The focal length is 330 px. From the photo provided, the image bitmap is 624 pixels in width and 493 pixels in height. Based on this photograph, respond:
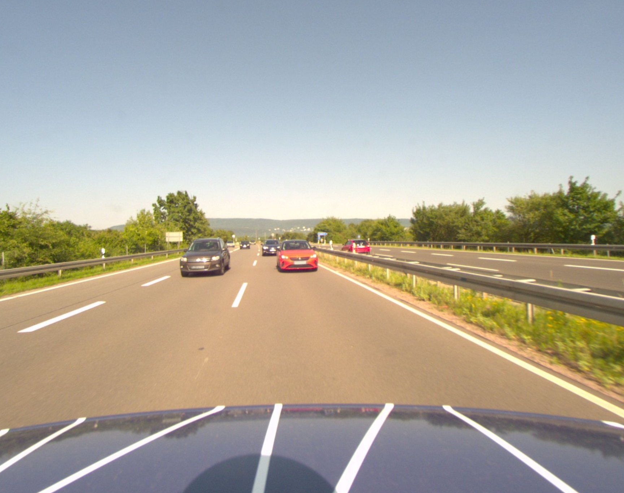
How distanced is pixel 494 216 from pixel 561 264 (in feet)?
74.3

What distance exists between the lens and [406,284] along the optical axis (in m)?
10.7

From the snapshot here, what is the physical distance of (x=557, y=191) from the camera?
92.7 feet

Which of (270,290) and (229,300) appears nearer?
(229,300)

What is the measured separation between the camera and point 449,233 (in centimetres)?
4160

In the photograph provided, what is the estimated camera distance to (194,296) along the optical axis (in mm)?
9557

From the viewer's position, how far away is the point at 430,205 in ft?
154

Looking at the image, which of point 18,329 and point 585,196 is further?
point 585,196

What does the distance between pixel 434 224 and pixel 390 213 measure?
1899cm

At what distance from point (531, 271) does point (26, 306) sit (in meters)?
19.1

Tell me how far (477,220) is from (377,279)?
29262 millimetres

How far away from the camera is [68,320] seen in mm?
6819

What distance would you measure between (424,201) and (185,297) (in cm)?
4516

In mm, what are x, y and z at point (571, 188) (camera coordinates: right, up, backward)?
(19207, 4396, -26754)

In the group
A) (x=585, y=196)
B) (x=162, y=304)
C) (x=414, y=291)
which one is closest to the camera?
(x=162, y=304)

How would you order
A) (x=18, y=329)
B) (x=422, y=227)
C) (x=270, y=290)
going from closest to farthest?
(x=18, y=329)
(x=270, y=290)
(x=422, y=227)

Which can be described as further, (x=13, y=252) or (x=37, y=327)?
(x=13, y=252)

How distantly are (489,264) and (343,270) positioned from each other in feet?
30.0

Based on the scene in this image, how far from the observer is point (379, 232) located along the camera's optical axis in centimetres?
6634

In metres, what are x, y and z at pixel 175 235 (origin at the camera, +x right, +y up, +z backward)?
(-16.42, 1.30, -37.53)

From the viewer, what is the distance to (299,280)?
1281cm

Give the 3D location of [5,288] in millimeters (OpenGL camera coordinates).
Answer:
(-11624, -1615, -11262)

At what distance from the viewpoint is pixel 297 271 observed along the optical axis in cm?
1608
